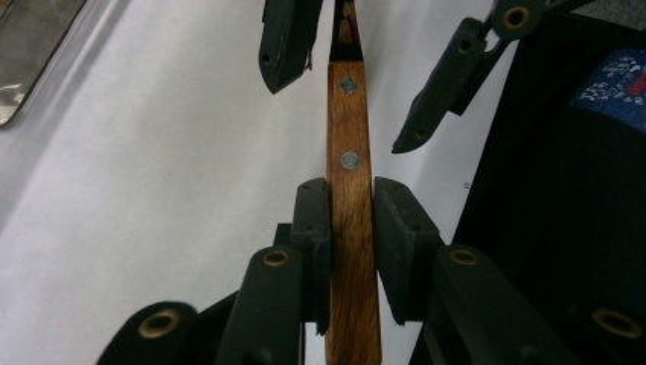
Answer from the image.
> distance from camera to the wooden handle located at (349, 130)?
9.1 cm.
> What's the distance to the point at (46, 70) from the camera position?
18.6 cm.
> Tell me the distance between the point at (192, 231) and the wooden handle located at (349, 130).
10.9 cm.
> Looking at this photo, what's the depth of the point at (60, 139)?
17.9 cm.
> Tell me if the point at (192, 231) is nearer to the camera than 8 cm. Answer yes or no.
No.
